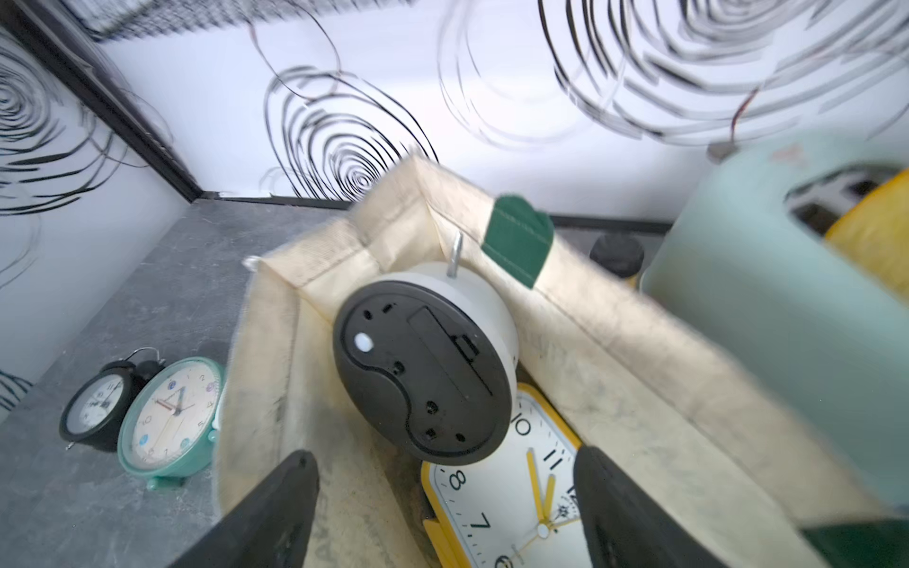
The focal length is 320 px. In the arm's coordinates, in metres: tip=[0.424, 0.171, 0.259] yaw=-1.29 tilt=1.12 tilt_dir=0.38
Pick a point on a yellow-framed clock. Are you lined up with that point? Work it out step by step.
Yellow-framed clock: pixel (515, 497)
Going straight down, the gripper lands at: (490, 502)
Offset right in the picture ≈ 0.016 m
Offset up in the picture ≈ 0.003 m
Picture right, in the arm's axes = (cos(yaw), sin(yaw)) = (cos(-1.29), sin(-1.29)) = (0.277, -0.961)
Picture up, in the arm's axes = (-sin(yaw), cos(yaw)) = (0.961, 0.277)
Move = offset right · picture right + offset up · picture up = 0.016 · (0.277, -0.961) + 0.003 · (0.961, 0.277) = (0.007, -0.015) m
New position = tip + move = (0.424, 0.171) + (0.007, -0.015) = (0.431, 0.156) m
Distance to move = √(0.007² + (-0.015)²) = 0.017 m
Lined up (within 0.02 m)? 0.017 < 0.02, so yes
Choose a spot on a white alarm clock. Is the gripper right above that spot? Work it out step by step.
White alarm clock: pixel (423, 363)
Going straight down, the gripper lands at: (490, 502)
Offset right in the picture ≈ -0.026 m
Offset up in the picture ≈ 0.057 m
Picture right, in the arm's axes = (cos(yaw), sin(yaw)) = (cos(-1.29), sin(-1.29)) = (0.277, -0.961)
Picture up, in the arm's axes = (-sin(yaw), cos(yaw)) = (0.961, 0.277)
Move = offset right · picture right + offset up · picture up = -0.026 · (0.277, -0.961) + 0.057 · (0.961, 0.277) = (0.048, 0.041) m
New position = tip + move = (0.424, 0.171) + (0.048, 0.041) = (0.472, 0.212) m
Distance to move = √(0.048² + 0.041²) = 0.063 m
Lined up (within 0.02 m)? 0.063 ≥ 0.02, so no
